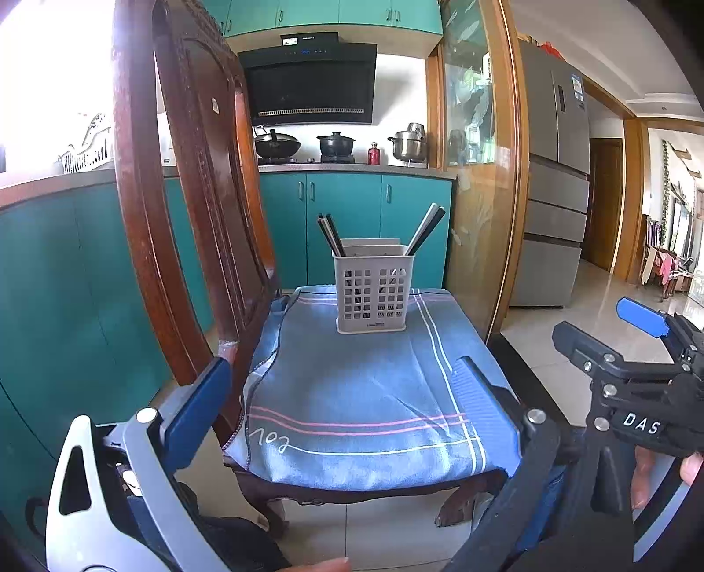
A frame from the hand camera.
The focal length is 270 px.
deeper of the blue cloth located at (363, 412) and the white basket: white basket
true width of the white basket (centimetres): 13.4
